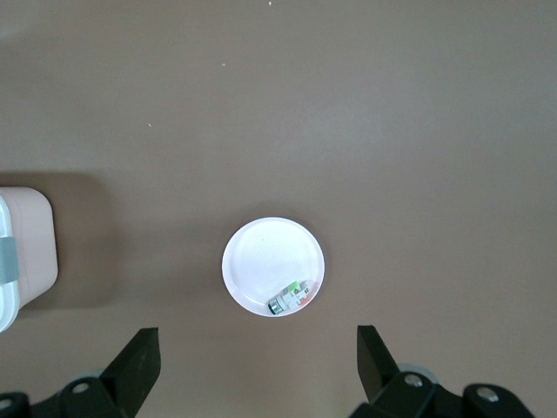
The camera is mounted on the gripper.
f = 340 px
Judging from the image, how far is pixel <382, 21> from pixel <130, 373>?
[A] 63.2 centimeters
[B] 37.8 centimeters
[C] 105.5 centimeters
[A] 63.2 centimeters
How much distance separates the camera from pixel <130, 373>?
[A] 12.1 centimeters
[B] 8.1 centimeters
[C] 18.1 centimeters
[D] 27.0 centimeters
[A] 12.1 centimeters
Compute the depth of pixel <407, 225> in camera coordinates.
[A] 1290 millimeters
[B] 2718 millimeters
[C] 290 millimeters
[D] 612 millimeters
[D] 612 millimeters
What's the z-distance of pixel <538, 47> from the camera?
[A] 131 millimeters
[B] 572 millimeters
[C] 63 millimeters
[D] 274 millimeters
[B] 572 millimeters
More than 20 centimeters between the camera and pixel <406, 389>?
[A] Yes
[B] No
[B] No
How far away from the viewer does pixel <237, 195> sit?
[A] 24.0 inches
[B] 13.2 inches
[A] 24.0 inches
